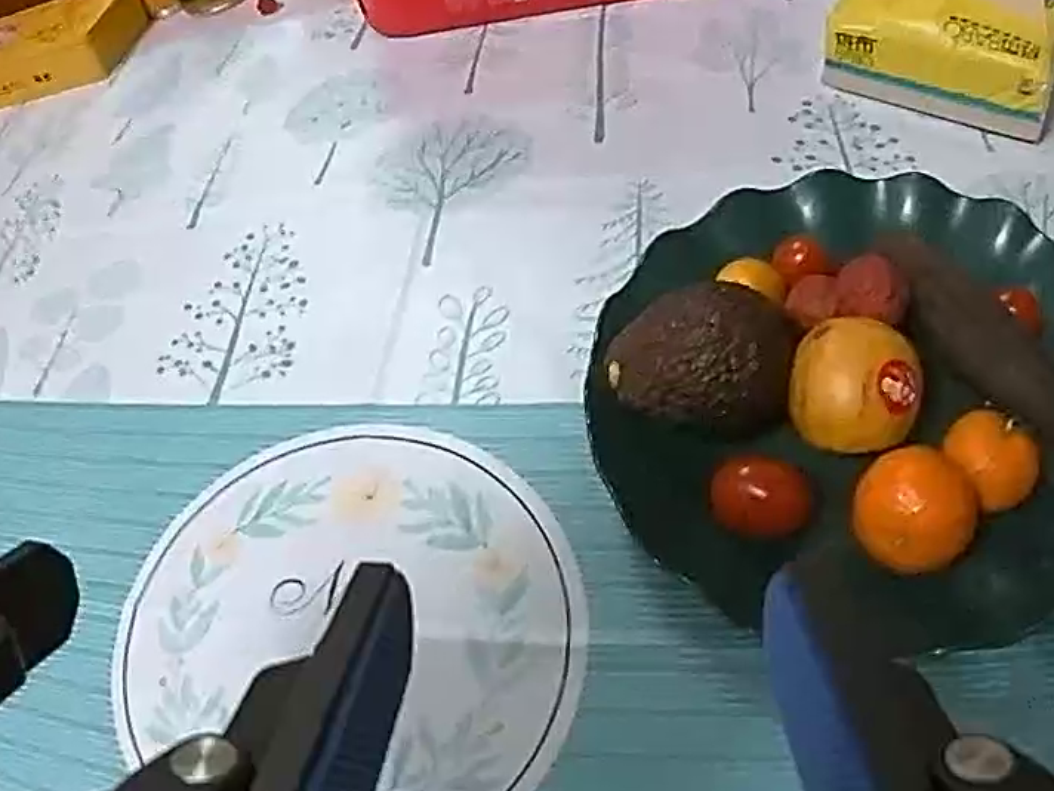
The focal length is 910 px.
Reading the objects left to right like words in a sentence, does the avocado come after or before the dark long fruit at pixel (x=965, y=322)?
before
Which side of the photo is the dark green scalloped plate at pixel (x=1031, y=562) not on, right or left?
left
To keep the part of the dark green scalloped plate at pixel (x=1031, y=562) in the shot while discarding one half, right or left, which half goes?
left
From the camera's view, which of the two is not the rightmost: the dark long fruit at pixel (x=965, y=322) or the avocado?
the avocado
